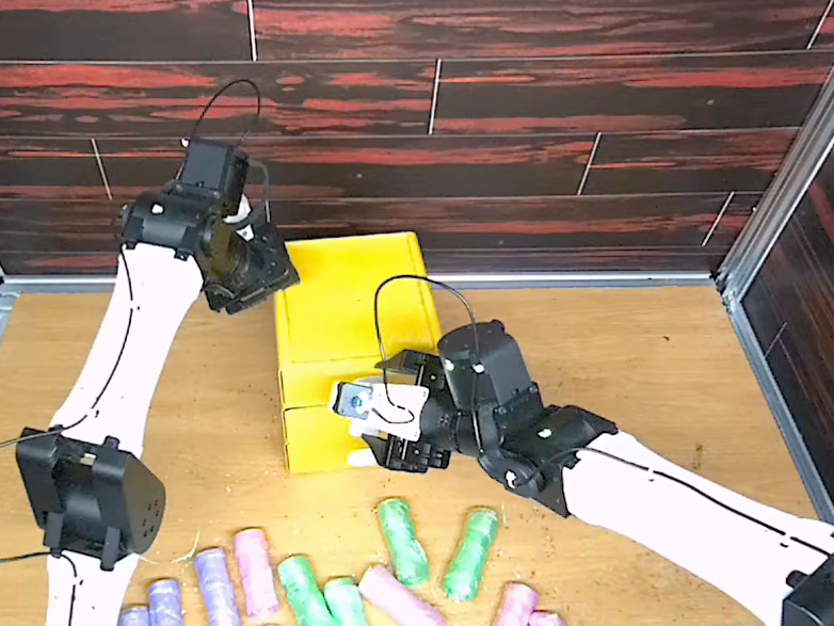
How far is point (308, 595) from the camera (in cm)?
88.9
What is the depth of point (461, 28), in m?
0.92
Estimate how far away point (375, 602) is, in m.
0.89
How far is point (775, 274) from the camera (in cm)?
117.1
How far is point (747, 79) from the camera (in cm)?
98.5
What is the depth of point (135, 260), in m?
0.66
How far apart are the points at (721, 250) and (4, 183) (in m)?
1.09
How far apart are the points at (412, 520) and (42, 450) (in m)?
0.52
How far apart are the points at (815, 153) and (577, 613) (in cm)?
69.6
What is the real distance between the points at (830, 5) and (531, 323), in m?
0.53
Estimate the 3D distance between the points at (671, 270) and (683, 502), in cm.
87.6
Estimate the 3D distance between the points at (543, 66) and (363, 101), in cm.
22.8
